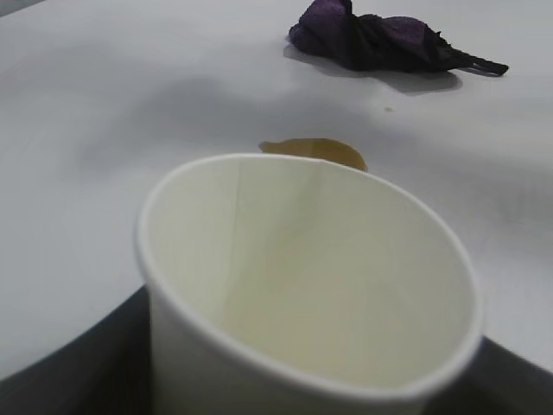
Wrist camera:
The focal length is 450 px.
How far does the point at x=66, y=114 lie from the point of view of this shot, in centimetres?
26.1 cm
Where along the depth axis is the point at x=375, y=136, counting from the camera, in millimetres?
274 mm
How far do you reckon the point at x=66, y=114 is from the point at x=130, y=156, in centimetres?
5.8 cm
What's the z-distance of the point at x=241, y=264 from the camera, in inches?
5.3 in
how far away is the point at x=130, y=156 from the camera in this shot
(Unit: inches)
9.3 in
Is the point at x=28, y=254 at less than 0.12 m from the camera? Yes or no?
no
